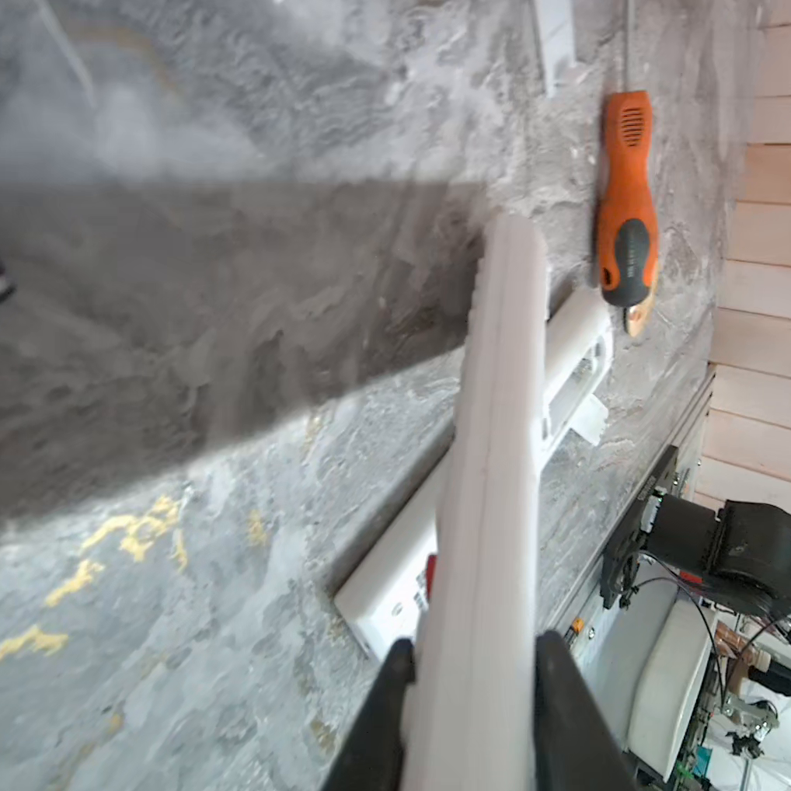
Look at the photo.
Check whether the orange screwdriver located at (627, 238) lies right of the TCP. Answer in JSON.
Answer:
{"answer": true}
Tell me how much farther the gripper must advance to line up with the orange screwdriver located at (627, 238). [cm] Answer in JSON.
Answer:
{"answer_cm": 20.7}
